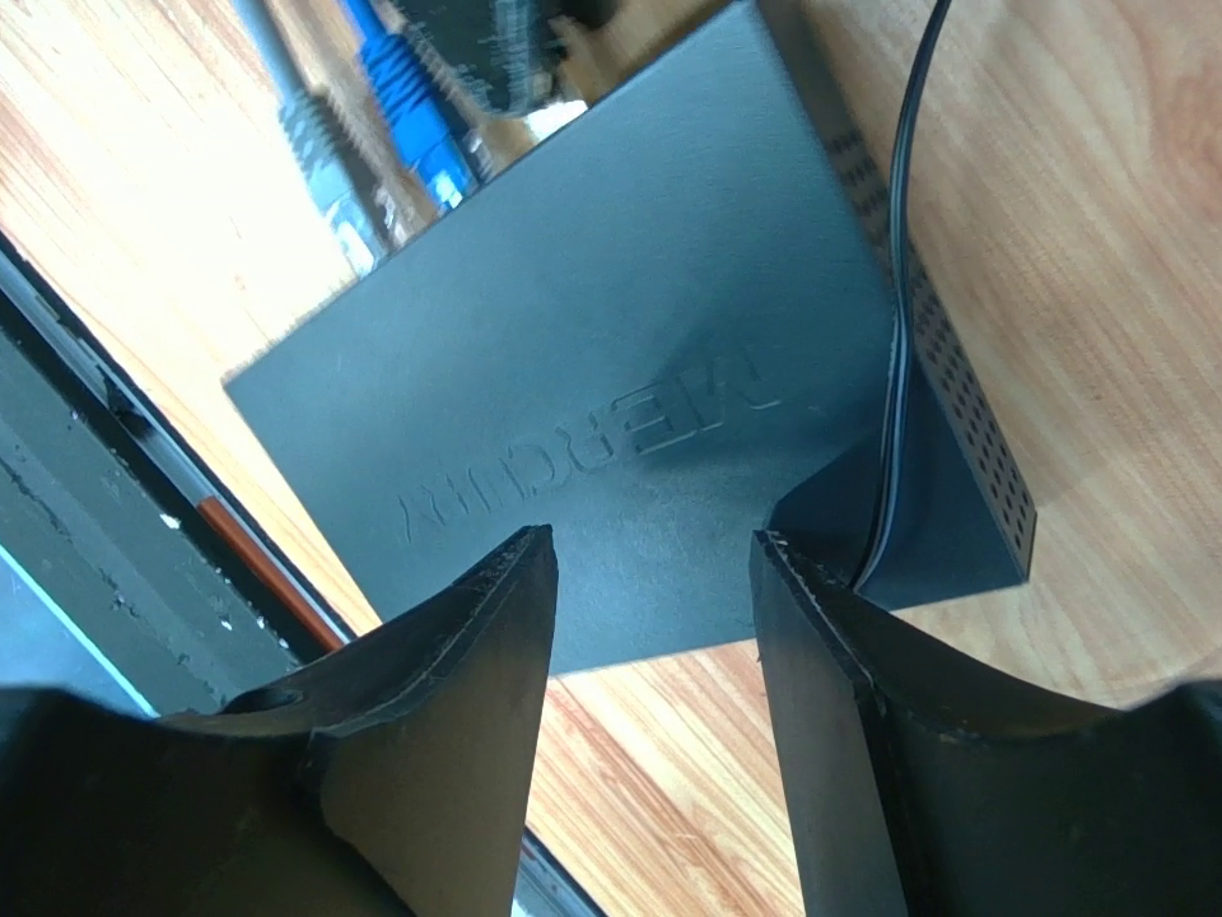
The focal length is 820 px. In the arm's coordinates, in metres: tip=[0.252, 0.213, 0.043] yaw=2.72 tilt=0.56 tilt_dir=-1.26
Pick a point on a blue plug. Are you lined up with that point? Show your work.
Blue plug: pixel (424, 119)
Where the gripper would land: (682, 524)
Gap right in the image ≈ -0.055 m
Gap up in the image ≈ 0.069 m
Image right, in the arm's axes = (cos(yaw), sin(yaw)) = (cos(2.72), sin(2.72)) = (-0.912, 0.409)
Image up, in the arm's axes = (-sin(yaw), cos(yaw)) = (-0.409, -0.912)
Move = gap right × image right + gap up × image up = -0.055 × (-0.912, 0.409) + 0.069 × (-0.409, -0.912) = (0.022, -0.085) m
Goal = tip + move = (0.252, 0.213) + (0.022, -0.085) = (0.274, 0.128) m
Distance to move = √(0.022² + (-0.085)²) = 0.088 m
Lined up (within 0.02 m)? 0.088 ≥ 0.02, so no
